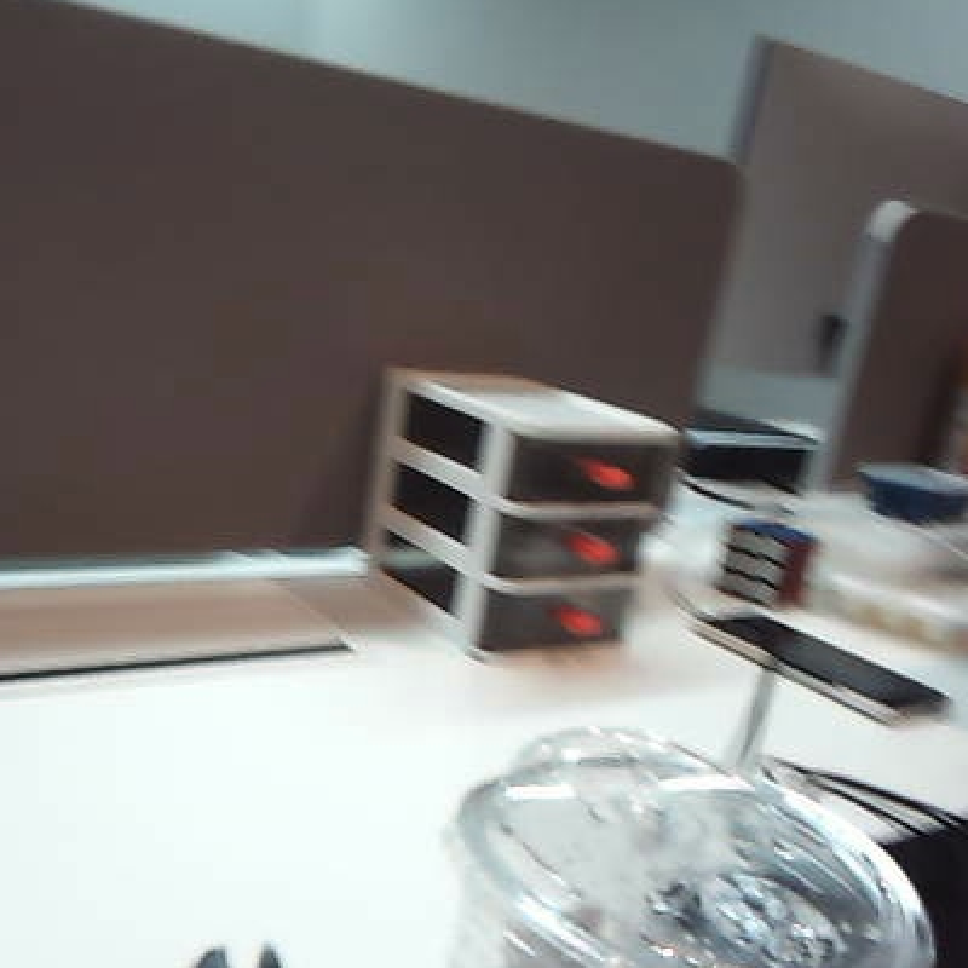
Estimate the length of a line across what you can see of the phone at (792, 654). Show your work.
Actual size ≈ 16.2 cm
Endpoints: (706, 617), (928, 713)
Apparent size = √((928 − 706)² + (713 − 617)²) = 242 px
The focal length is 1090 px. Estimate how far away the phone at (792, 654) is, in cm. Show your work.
Distance = focal length × actual size ÷ apparent size = 1090 × 16.2 ÷ 242 = 73.0 cm
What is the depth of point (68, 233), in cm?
62.6
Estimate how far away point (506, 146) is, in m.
0.754
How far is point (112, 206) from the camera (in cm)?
63.4
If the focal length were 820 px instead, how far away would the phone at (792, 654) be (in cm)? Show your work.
Distance = focal length × actual size ÷ apparent size = 820 × 16.2 ÷ 242 = 54.9 cm
